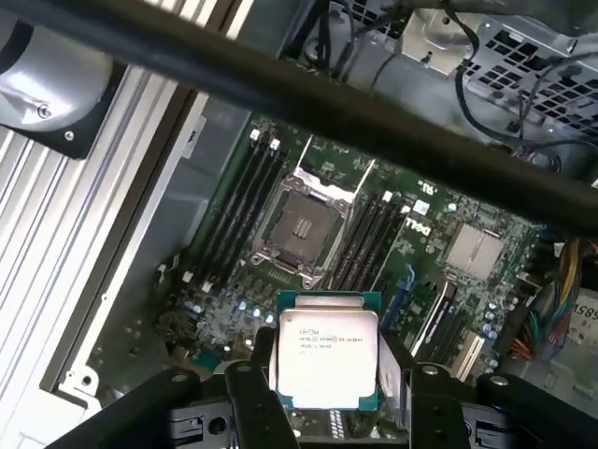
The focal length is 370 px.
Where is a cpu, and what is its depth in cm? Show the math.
Location: (327, 357)
Edges: (322, 408), (325, 292)
Span in pixels = √((325 − 322)² + (408 − 292)²) = 116 px
True span ≈ 5.0 cm
Distance from the camera = focal length × true span / span in pixels = 370 × 5.0 / 116 = 15.9 cm
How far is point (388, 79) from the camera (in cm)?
37.3
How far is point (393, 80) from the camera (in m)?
0.373
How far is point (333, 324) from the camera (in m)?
0.158
